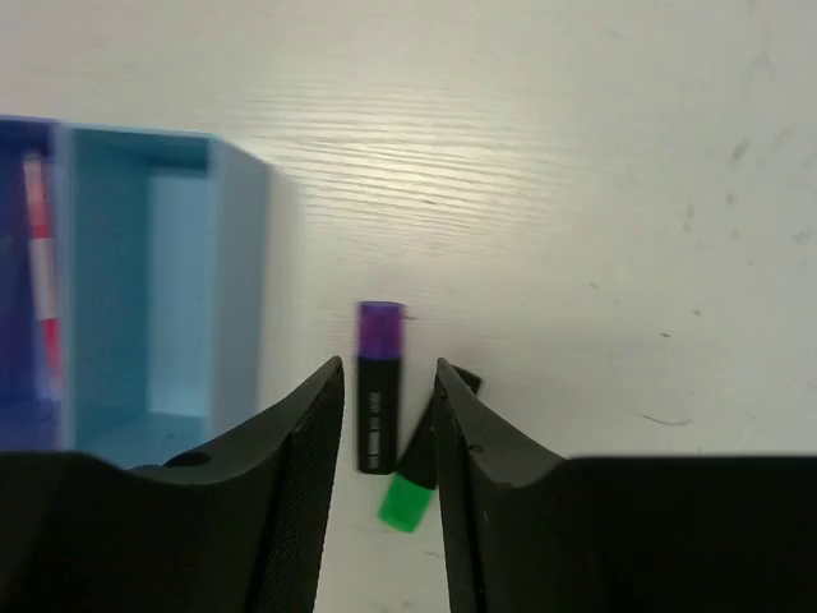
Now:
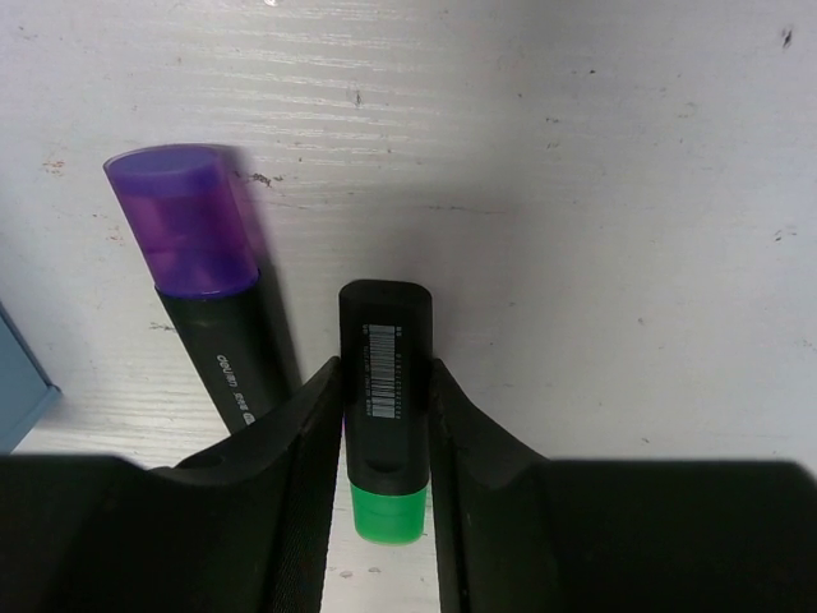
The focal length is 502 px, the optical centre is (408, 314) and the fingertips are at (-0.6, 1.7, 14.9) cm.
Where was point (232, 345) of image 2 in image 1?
[380, 386]
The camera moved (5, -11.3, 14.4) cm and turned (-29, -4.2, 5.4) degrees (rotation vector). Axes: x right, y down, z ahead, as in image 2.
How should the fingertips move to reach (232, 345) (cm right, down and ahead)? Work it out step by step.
In image 1: (380, 386)
Lens distortion: small
With the camera's turn undone = (380, 386) rotated by (29, 4.2, -5.4) degrees = (412, 124)
Disparity in y = 124 - 345 = -221 px
Pixels from centre = 124 - 314 = -190 px
Depth = (focal length * move down - pixels from centre * move ahead) / disparity = (502 * (-11.3) - (-190) * 14.4) / (-221) = (-5672.6 - (-2736)) / (-221) = -2936.6 / (-221) = 13.3 cm
Right of the camera = (x - centre x) * depth / focal length = (232 - 408) * 13.3 / 502 = -4.7 cm
Down from the camera = (y - centre y) * depth / focal length = (345 - 314) * 13.3 / 502 = 0.8 cm
From the fingertips = (right, down, depth) - fingertips = (-4.7, 0.8, 13.3) - (-0.6, 1.7, 14.9) = (-4.1, -0.9, -1.6) cm
If I closed now, would that point be between the fingertips? maybe
